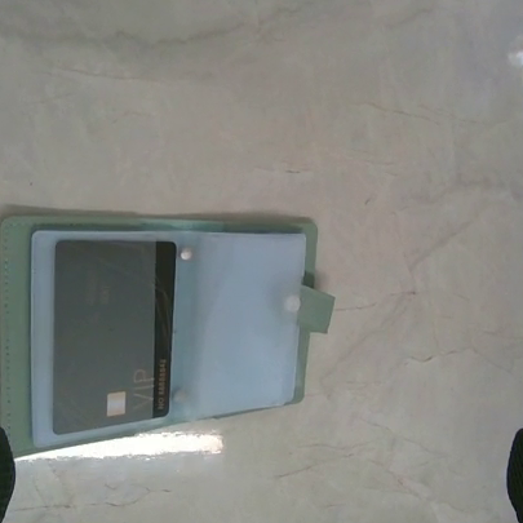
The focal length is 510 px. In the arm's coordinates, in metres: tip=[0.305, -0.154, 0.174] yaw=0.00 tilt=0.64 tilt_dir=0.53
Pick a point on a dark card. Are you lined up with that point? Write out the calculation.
Dark card: pixel (115, 328)
Going straight down, the gripper lands at: (72, 306)
Offset right in the image ≈ 0.018 m
Offset up in the image ≈ -0.013 m
Image right, in the arm's axes = (cos(yaw), sin(yaw)) = (cos(0.00), sin(0.00)) = (1.000, 0.000)
Image up, in the arm's axes = (-sin(yaw), cos(yaw)) = (0.000, 1.000)
Move = offset right · image right + offset up · image up = 0.018 · (1.000, 0.000) + (-0.013) · (0.000, 1.000) = (0.018, -0.013) m
Goal = tip + move = (0.305, -0.154) + (0.018, -0.013) = (0.323, -0.167) m
Distance to move = √(0.018² + (-0.013)²) = 0.022 m
Lined up (within 0.02 m)? 0.022 ≥ 0.02, so no
